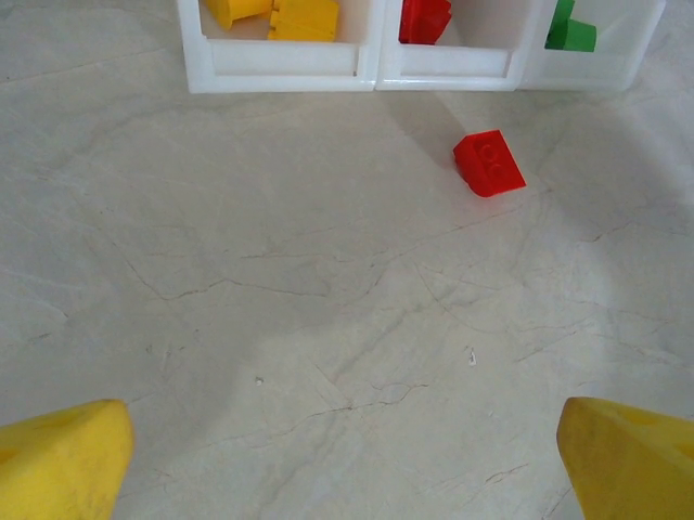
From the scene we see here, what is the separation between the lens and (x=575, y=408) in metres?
0.09

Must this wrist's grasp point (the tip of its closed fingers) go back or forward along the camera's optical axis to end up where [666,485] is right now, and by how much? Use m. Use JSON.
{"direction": "back", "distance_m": 0.028}

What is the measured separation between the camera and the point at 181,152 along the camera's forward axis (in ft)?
0.86

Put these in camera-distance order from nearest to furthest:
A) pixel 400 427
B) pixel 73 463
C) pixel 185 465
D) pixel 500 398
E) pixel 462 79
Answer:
pixel 73 463
pixel 185 465
pixel 400 427
pixel 500 398
pixel 462 79

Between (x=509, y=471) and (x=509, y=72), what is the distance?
0.28 m

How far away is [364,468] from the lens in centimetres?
23.7

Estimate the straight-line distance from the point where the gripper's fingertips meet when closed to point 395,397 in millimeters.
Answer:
170

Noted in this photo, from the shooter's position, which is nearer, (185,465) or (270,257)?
(185,465)

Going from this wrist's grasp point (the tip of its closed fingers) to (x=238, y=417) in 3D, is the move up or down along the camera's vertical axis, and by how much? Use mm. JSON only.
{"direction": "down", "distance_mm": 48}

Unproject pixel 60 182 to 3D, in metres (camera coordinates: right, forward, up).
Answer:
(-0.158, 0.237, 0.044)

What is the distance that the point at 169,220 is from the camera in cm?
24.8

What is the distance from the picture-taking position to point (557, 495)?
0.865 ft

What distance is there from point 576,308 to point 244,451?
0.25 metres

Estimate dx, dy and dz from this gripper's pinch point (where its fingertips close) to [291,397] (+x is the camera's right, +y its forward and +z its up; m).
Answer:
(-0.028, 0.144, -0.040)

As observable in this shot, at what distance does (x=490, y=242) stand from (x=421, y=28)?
0.535 ft

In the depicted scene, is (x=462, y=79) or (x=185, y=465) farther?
(x=462, y=79)

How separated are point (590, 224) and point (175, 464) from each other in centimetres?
34.1

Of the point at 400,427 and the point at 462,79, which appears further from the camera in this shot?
the point at 462,79

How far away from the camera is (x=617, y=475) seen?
7.5 centimetres

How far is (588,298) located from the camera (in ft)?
1.05

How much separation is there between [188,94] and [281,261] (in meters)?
0.13

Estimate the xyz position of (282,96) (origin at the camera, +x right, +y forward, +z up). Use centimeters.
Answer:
(-4.1, 29.6, 11.5)

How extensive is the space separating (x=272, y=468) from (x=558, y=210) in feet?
0.93

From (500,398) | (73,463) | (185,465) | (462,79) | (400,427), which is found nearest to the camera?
(73,463)

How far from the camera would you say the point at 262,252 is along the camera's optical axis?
0.846 feet

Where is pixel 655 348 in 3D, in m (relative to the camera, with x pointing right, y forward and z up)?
(0.242, 0.323, -0.067)

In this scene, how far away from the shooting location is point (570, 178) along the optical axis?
35.3cm
